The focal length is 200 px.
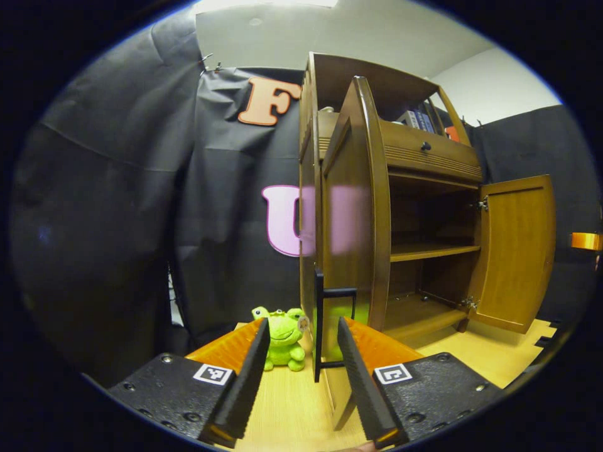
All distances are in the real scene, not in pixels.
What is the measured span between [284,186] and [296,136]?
243mm

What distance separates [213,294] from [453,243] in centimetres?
87.1

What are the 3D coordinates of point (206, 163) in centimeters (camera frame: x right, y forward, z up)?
(-30.6, 57.2, 23.1)

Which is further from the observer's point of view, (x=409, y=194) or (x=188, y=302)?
(x=409, y=194)

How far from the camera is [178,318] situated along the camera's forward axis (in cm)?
48.8

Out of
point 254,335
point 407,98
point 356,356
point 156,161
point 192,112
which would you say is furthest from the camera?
point 407,98

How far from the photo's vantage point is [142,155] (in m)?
0.34

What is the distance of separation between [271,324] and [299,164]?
612 mm

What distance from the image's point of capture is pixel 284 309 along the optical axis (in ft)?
2.41

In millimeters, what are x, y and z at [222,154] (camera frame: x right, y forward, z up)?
(-271, 609, 277)

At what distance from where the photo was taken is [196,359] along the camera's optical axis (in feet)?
0.23

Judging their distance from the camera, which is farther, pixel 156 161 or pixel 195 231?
pixel 195 231

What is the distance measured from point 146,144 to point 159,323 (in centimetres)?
54.7

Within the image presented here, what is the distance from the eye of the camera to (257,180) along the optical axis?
0.71 meters

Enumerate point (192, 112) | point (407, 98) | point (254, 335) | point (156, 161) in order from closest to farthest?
point (254, 335), point (156, 161), point (192, 112), point (407, 98)

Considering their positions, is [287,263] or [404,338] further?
[287,263]

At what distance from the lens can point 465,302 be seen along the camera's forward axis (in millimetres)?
482

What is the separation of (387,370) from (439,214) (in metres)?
0.80

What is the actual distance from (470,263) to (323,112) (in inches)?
26.98

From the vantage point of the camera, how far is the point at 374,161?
5.93 inches

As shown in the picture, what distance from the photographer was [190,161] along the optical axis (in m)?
0.52

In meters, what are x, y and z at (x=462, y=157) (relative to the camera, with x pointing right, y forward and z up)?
(0.476, 0.420, 0.232)

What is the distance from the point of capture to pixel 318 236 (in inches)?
15.30
